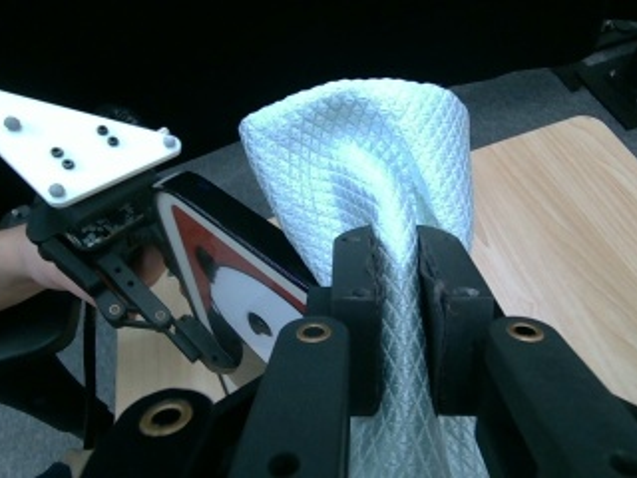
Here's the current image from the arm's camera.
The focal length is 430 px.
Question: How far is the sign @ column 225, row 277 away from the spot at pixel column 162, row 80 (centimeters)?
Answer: 108 cm.

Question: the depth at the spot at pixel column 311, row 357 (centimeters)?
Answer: 7 cm.

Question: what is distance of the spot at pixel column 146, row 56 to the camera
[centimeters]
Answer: 105 cm.

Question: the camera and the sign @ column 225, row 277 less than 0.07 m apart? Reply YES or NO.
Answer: NO.

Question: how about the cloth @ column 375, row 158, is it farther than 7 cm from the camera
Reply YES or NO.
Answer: YES.

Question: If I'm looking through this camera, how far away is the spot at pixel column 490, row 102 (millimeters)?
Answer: 1395 mm.

